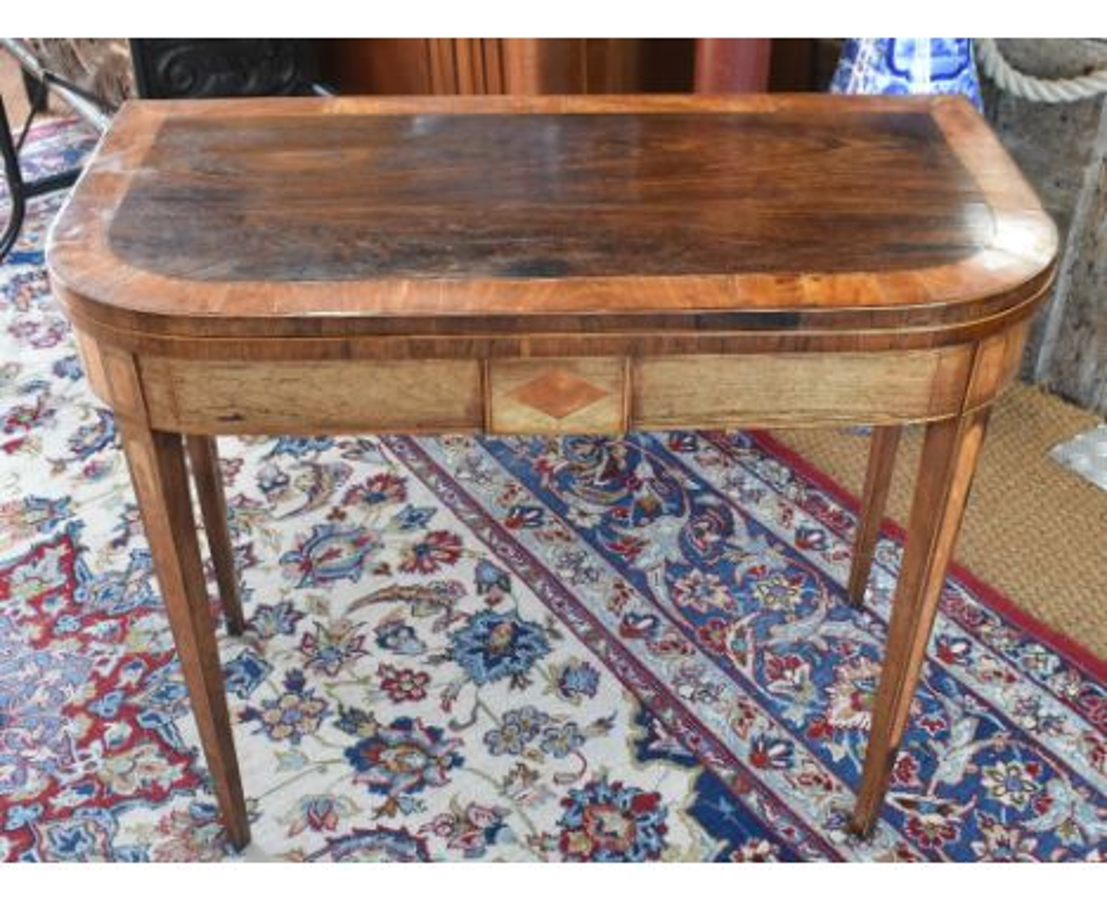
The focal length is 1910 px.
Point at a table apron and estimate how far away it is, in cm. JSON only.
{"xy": [554, 393], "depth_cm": 182.7}
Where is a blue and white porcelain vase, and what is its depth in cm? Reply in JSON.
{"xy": [907, 67], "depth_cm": 269.6}
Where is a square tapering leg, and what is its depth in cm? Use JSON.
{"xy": [185, 606], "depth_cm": 197.5}
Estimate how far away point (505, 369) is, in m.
1.807
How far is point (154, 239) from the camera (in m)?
1.877
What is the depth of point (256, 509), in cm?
275.8
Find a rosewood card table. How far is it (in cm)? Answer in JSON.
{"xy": [552, 301], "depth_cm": 177.0}
